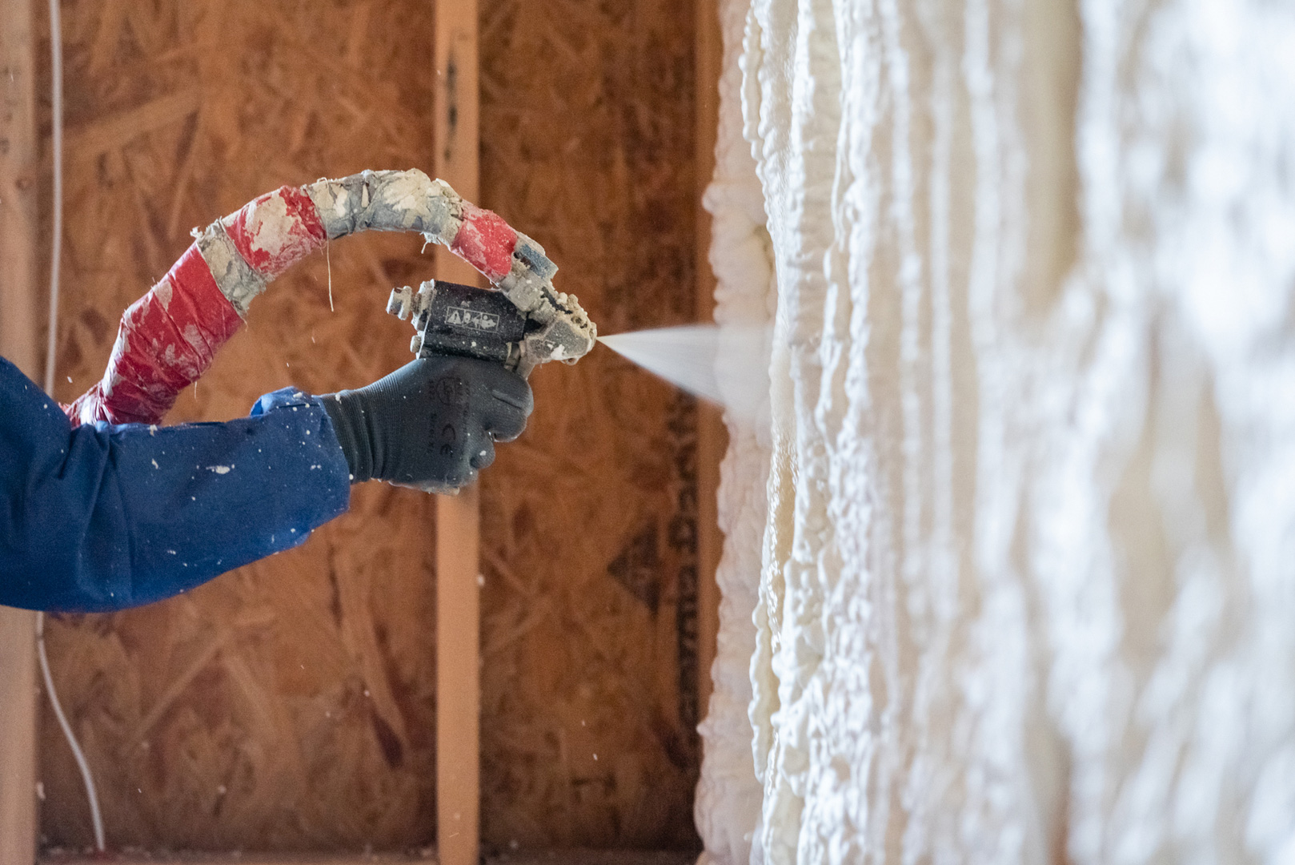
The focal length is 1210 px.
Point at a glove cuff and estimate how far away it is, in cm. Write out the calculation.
Location: (351, 432)
Opposite edges: (338, 392), (366, 480)
Span in pixels = √((366 - 338)² + (480 - 392)²) = 92 px
Actual span ≈ 6.2 cm
Depth = focal length × actual span / span in pixels = 1210 × 6.2 / 92 = 81.5 cm
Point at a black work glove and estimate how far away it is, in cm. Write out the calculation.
Location: (429, 420)
Opposite edges: (338, 441), (532, 400)
Span in pixels = √((532 - 338)² + (441 - 400)²) = 198 px
Actual span ≈ 13.6 cm
Depth = focal length × actual span / span in pixels = 1210 × 13.6 / 198 = 83.1 cm
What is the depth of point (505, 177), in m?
1.120
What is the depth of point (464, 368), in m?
0.833
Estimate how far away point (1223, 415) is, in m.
0.404
